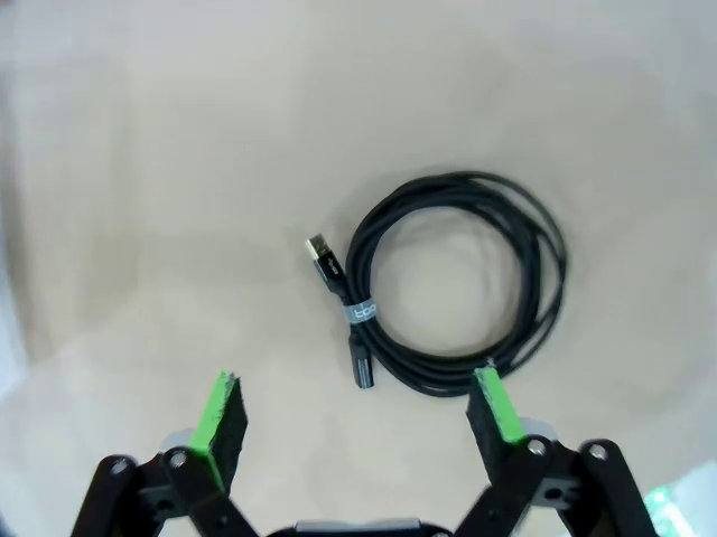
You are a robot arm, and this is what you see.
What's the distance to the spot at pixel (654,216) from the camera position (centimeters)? 23.8 centimeters
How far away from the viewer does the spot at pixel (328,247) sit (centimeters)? 23.7 centimeters
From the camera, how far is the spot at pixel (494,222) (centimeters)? 23.6 centimeters
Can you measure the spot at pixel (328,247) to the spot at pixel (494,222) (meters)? 0.101 meters
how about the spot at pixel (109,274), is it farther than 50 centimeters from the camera No
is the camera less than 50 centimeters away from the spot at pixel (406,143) Yes
